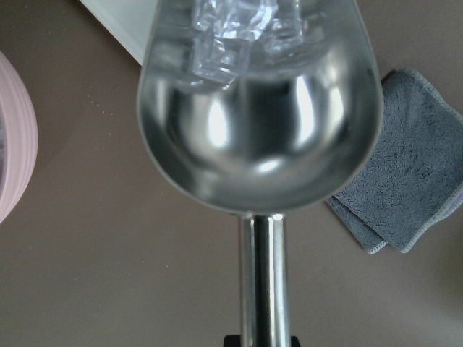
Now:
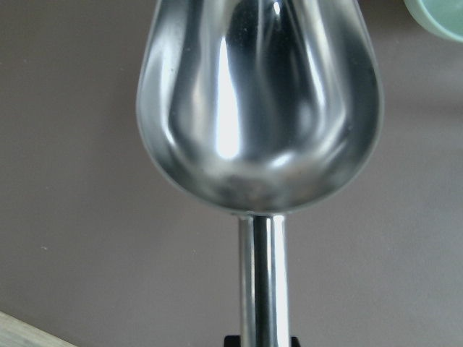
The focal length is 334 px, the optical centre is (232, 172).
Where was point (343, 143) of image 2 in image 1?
moved
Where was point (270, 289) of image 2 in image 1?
moved
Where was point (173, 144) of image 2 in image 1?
moved
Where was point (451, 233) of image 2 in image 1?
out of view
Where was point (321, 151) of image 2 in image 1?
moved
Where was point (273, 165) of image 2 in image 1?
moved
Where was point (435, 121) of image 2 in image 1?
out of view
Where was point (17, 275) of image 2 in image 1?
out of view
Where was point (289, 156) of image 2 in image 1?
moved
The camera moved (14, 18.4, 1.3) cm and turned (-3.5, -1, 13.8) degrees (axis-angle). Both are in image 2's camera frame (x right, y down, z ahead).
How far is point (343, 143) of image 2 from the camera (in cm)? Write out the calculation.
Same point in image 1: it moved, so can't triangulate
Depth ≈ 16.6 cm
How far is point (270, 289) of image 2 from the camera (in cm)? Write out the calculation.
Same point in image 1: it moved, so can't triangulate
Depth ≈ 10.6 cm
